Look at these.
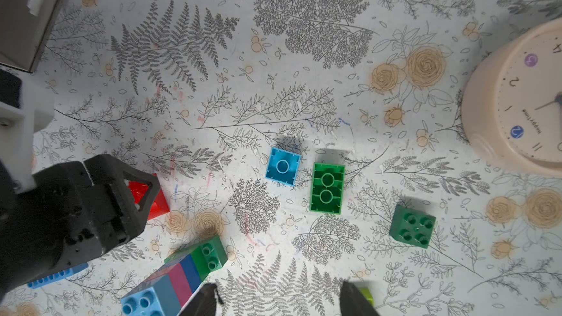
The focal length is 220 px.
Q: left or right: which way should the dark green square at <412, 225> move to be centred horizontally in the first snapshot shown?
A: left
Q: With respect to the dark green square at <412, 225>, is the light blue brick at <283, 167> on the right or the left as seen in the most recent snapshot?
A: left
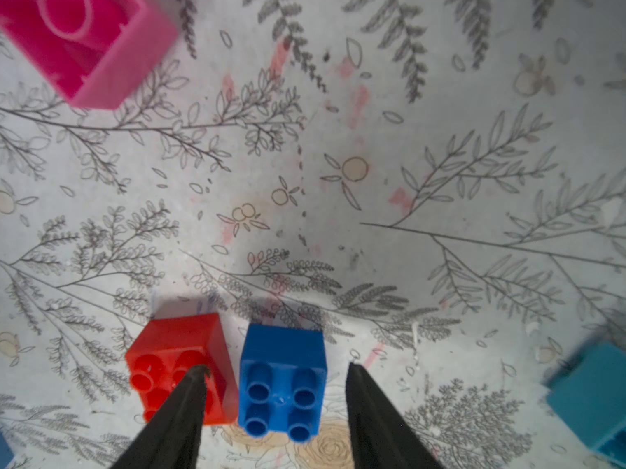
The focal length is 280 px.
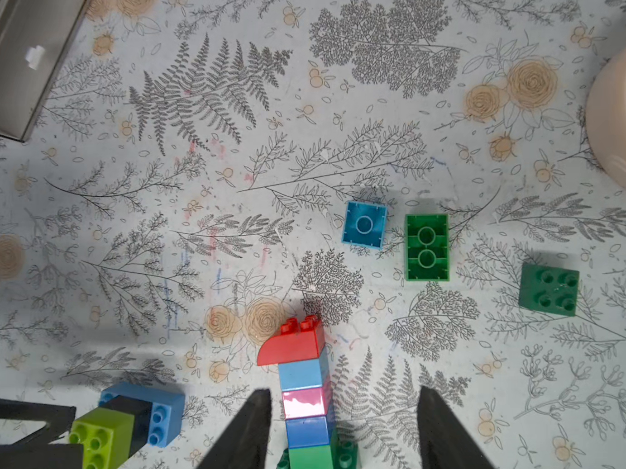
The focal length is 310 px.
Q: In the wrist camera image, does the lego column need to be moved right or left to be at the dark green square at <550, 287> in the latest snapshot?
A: right
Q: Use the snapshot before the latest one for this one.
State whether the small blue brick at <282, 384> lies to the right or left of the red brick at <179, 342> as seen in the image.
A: right
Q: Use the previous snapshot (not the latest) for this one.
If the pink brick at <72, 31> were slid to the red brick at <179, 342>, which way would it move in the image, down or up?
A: down
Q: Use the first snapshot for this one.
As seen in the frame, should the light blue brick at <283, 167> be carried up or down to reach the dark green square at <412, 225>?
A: down
